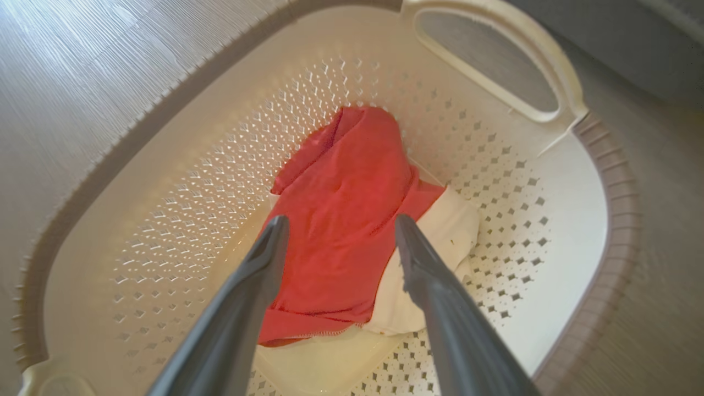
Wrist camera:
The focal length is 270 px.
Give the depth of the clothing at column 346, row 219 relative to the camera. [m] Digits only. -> 0.241
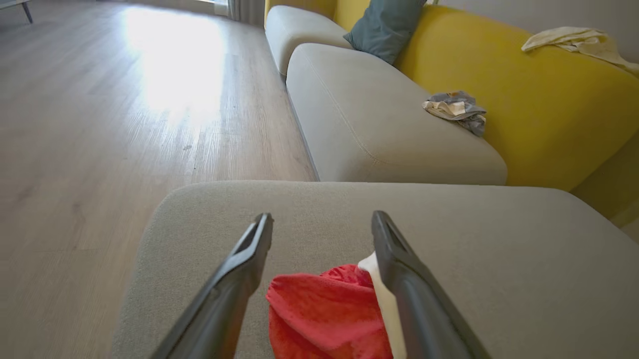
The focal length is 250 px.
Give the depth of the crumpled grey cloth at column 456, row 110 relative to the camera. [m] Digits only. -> 0.835
